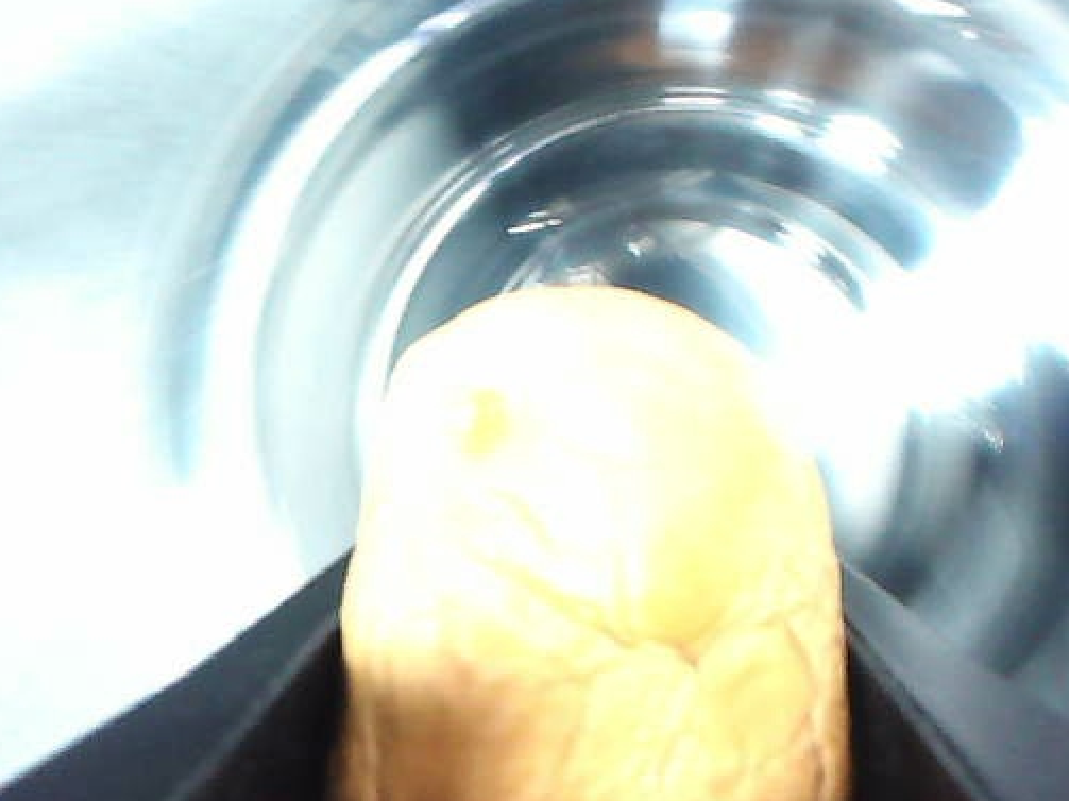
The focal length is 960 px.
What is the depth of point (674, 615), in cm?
8.3
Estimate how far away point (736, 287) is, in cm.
31.4
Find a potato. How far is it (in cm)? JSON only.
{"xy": [598, 566], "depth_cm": 8.2}
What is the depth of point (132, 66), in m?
0.385
